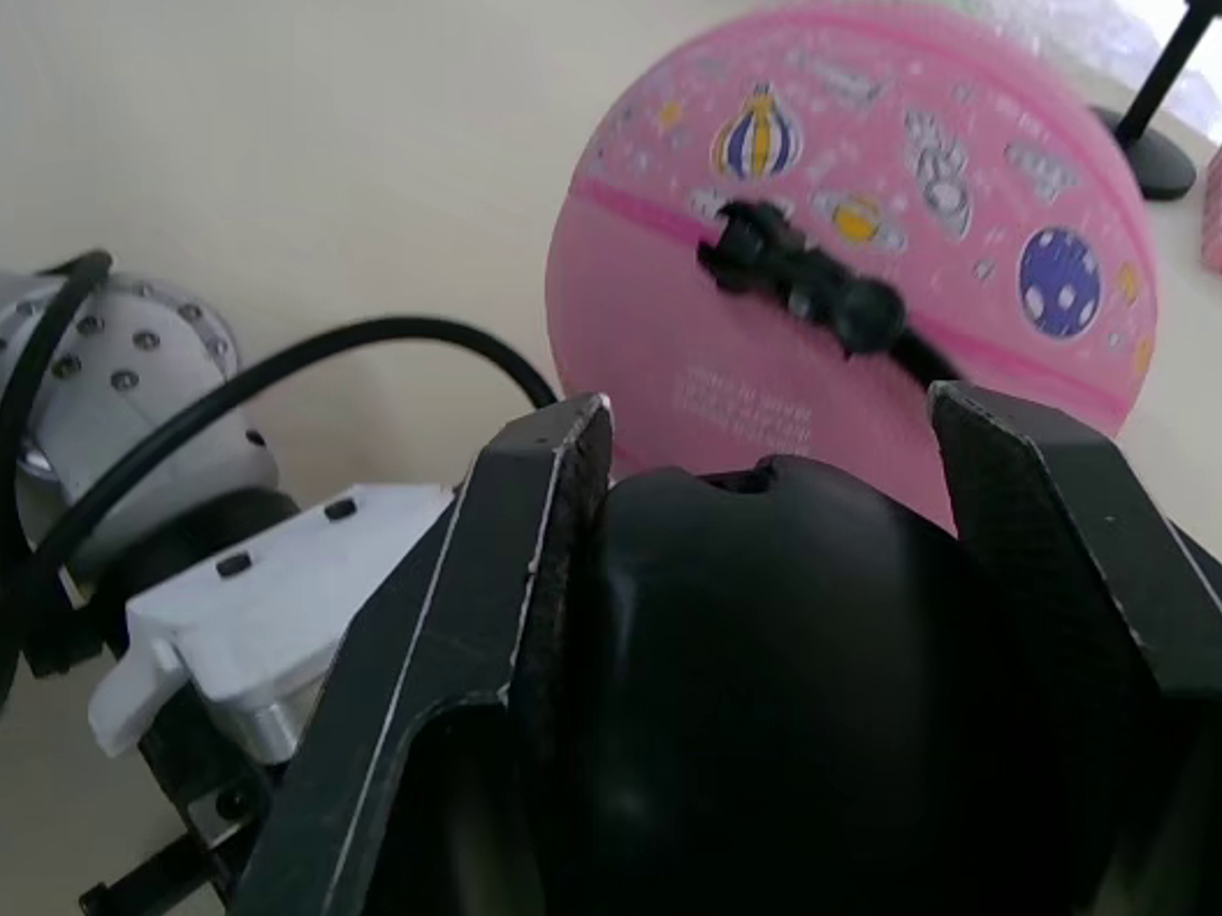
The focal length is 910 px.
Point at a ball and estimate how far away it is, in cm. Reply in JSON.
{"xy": [910, 140], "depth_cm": 20.4}
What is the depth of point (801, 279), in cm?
17.9
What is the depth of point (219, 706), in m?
0.14
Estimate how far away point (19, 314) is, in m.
0.20
